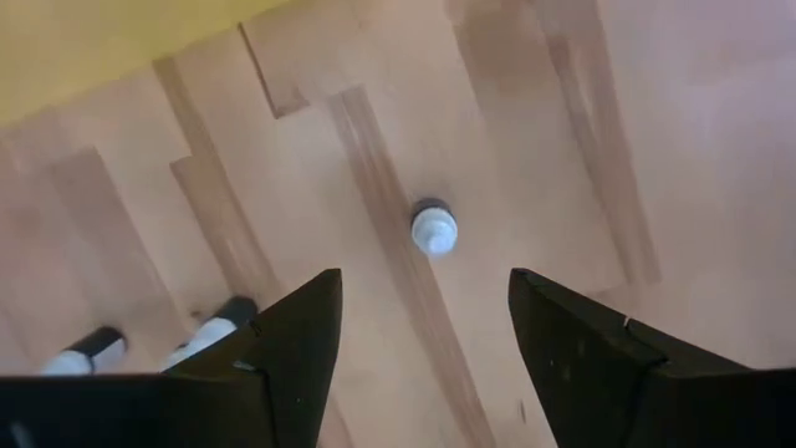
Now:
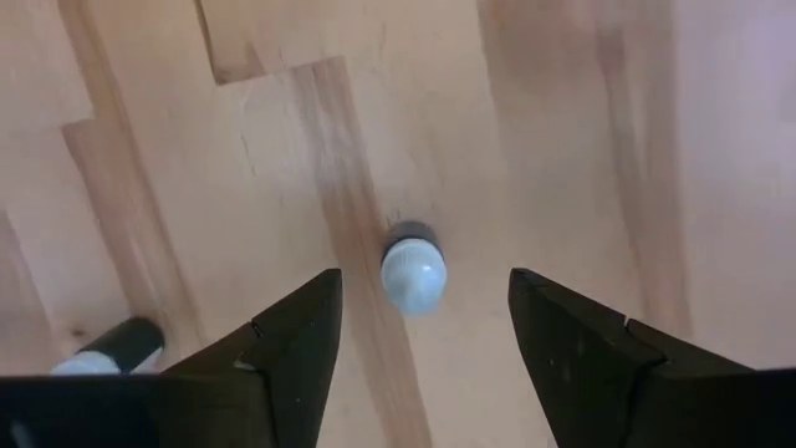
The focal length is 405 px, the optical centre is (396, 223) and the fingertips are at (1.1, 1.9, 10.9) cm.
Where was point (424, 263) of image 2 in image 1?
[440, 224]
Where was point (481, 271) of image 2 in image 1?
[485, 226]
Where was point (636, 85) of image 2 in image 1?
[582, 76]
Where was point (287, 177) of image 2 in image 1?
[334, 178]
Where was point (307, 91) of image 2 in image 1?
[340, 112]
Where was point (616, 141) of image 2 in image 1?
[573, 118]
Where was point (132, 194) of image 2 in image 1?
[224, 206]
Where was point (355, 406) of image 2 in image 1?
[401, 338]
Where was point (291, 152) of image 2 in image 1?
[335, 160]
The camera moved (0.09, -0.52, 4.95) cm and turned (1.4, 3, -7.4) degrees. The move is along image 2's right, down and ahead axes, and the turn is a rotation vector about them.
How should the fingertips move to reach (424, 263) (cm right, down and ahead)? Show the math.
In image 1: (440, 224)
Lens distortion: small
Without the rotation = (440, 224) rotated by (-1.4, -3, 7.4) degrees = (418, 238)
Parallax in y = 238 − 263 = -25 px
Pixels from centre = 238 − 223 = 15 px
Depth = (focal length × move down − pixels from centre × move ahead) / parallax = (405 × (-0.52) − 15 × 4.95) / (-25) = (-210.6 − 74.25) / (-25) = -284.85 / (-25) = 11.4 cm
Right of the camera = (x − centre x) × depth / focal length = (424 − 396) × 11.4 / 405 = 0.8 cm
Down from the camera = (y − centre y) × depth / focal length = (263 − 223) × 11.4 / 405 = 1.1 cm
Offset = (right, down, depth) − fingertips = (0.8, 1.1, 11.4) − (1.1, 1.9, 10.9) = (-0.3, -0.8, 0.5) cm
Between the fingers? maybe
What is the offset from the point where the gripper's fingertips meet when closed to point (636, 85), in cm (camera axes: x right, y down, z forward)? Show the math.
In image 1: (582, 76)
Lens distortion: small
Without the rotation = (582, 76) rotated by (-1.4, -3, 7.4) degrees = (572, 113)
Parallax in x = 572 − 636 = -64 px
Pixels from centre = 572 − 396 = 176 px
Depth = (focal length × move right − pixels from centre × move ahead) / parallax = (405 × 0.09 − 176 × 4.95) / (-64) = (36.45 − 871.2) / (-64) = -834.75 / (-64) = 13.0 cm
Right of the camera = (x − centre x) × depth / focal length = (636 − 396) × 13.0 / 405 = 7.7 cm
Down from the camera = (y − centre y) × depth / focal length = (85 − 223) × 13.0 / 405 = -4.4 cm
Offset = (right, down, depth) − fingertips = (7.7, -4.4, 13.0) − (1.1, 1.9, 10.9) = (6.6, -6.3, 2.1) cm
Between the fingers? no
